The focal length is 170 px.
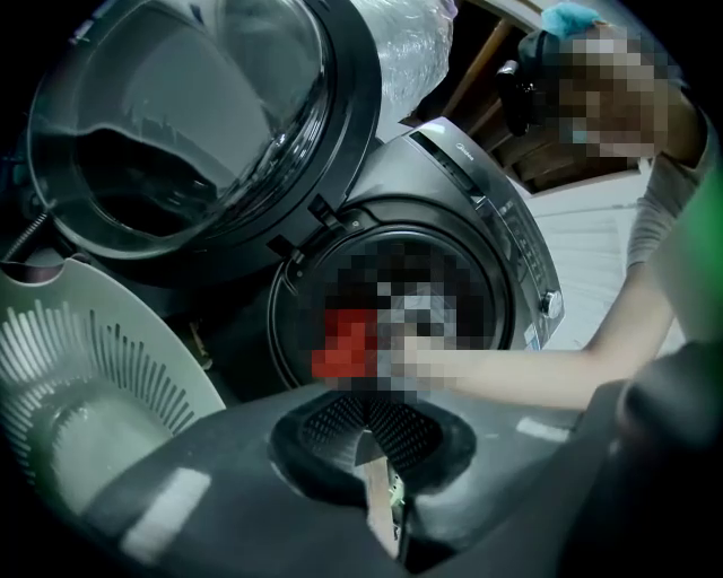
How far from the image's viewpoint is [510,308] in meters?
0.277

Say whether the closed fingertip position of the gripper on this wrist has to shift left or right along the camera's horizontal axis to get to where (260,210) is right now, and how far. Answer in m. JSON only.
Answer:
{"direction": "left", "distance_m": 0.128}

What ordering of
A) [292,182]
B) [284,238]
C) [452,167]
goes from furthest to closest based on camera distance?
[452,167], [284,238], [292,182]

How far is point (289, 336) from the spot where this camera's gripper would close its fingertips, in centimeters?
26.1

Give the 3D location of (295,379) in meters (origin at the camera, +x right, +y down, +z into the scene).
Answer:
(-0.143, 0.186, 0.322)

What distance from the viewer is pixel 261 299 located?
0.998ft

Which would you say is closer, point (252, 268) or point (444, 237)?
point (252, 268)

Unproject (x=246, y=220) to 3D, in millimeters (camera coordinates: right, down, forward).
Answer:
(-136, -83, 169)

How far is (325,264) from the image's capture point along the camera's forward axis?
0.297 m

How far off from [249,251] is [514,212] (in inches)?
18.38

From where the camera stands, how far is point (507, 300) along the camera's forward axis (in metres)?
0.277

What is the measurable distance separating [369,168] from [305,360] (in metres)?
0.385

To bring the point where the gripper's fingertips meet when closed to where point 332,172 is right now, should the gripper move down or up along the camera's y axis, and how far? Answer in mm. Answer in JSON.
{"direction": "up", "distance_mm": 204}

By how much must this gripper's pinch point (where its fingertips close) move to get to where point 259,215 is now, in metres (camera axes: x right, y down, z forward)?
(-0.132, -0.145, 0.065)

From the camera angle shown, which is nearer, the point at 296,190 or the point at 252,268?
the point at 296,190

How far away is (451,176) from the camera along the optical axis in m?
0.252

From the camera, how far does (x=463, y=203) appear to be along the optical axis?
0.253 meters

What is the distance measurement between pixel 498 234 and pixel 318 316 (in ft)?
1.215

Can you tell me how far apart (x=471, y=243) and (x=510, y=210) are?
0.116 m

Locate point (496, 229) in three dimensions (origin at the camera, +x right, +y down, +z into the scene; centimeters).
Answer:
(24.2, -11.3, 25.5)

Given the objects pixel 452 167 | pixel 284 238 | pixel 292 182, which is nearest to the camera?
pixel 292 182

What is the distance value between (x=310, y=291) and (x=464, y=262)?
287 mm

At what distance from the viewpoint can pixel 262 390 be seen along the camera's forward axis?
1.057 ft

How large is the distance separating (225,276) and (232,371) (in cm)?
27.4

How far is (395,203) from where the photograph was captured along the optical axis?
26.8 centimetres

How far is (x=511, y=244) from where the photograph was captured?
0.841 ft
